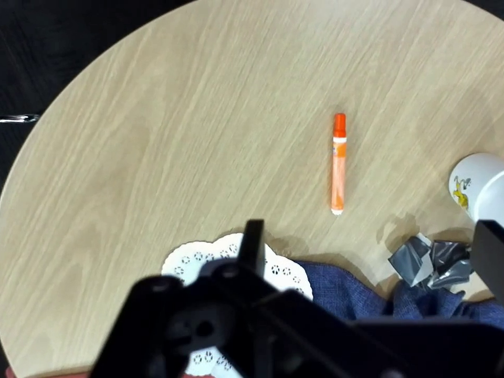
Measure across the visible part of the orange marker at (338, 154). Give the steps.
Real size ≈ 13.0 cm
Endpoints: (336, 215), (340, 113)
Size in pixels = √((340 - 336)² + (215 - 113)²) = 102 px
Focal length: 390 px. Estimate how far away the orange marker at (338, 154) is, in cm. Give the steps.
Depth = focal length × real size / size in pixels = 390 × 13.0 / 102 = 49.7 cm
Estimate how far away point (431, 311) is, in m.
0.574
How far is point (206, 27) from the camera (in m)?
0.423
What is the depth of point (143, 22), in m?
1.112
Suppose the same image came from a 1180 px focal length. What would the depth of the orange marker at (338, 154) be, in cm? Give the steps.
Depth = focal length × real size / size in pixels = 1180 × 13.0 / 102 = 150.4 cm
